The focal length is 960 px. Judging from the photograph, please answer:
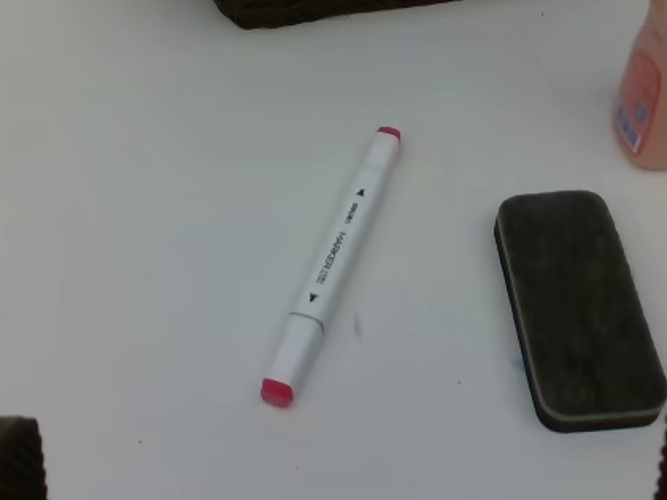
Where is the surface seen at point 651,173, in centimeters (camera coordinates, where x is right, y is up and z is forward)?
(16.1, 3.9, 49.1)

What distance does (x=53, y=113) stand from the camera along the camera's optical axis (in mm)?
518

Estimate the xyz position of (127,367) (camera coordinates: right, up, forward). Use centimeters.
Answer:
(-9.2, -5.2, 43.3)

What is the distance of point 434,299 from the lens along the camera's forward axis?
17.72 inches

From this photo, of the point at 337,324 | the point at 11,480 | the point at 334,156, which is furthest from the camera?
the point at 334,156

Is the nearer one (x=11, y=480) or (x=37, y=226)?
(x=11, y=480)

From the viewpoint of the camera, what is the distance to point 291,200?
1.586ft

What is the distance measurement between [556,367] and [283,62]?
0.23 meters

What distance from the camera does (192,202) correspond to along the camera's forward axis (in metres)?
0.48

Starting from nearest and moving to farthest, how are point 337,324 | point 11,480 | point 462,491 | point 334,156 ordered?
point 11,480 → point 462,491 → point 337,324 → point 334,156

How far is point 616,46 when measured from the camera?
541mm

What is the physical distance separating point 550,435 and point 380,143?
167 mm

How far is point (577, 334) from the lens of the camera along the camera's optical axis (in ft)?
1.37

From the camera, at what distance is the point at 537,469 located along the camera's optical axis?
0.40 metres

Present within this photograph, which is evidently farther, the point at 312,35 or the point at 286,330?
the point at 312,35

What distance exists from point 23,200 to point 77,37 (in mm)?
117

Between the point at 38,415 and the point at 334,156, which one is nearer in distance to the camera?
the point at 38,415

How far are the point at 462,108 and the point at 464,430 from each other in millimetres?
185

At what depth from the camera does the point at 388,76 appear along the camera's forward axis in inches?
20.88

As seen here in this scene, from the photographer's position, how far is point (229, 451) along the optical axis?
0.41 m

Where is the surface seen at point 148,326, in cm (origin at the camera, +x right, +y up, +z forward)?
(-8.5, -3.5, 44.4)

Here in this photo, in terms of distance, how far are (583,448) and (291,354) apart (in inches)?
5.06

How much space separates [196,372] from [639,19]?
325mm
